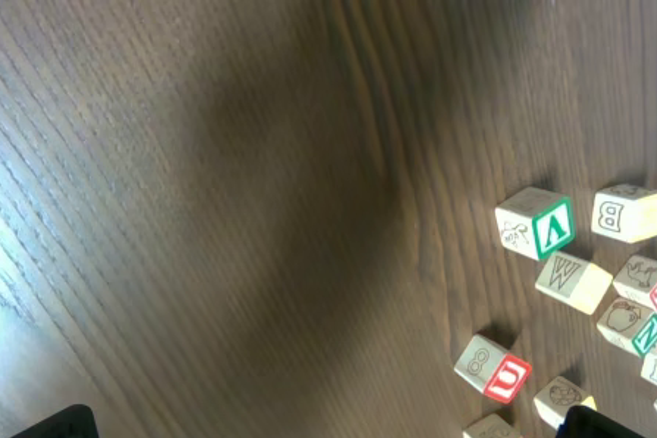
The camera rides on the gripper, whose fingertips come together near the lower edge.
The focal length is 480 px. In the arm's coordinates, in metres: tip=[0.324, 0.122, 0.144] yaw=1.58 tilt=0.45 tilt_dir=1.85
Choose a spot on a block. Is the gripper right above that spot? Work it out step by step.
Block: pixel (534, 213)
Spot straight below the gripper: (185, 236)
Gap right in the picture ≈ 0.191 m
Gap up in the picture ≈ 0.001 m
Picture right, in the arm's axes = (cos(yaw), sin(yaw)) = (cos(1.58), sin(1.58)) = (-0.009, 1.000)
Picture up, in the arm's axes = (-sin(yaw), cos(yaw)) = (-1.000, -0.009)
Move = gap right · picture right + gap up · picture up = 0.191 · (-0.009, 1.000) + 0.001 · (-1.000, -0.009) = (-0.003, 0.191) m
Target = tip + move = (0.324, 0.122) + (-0.003, 0.191) = (0.321, 0.313) m
Length of the move = √((-0.003)² + 0.191²) = 0.191 m
Lined up (within 0.02 m)? 0.191 ≥ 0.02, so no
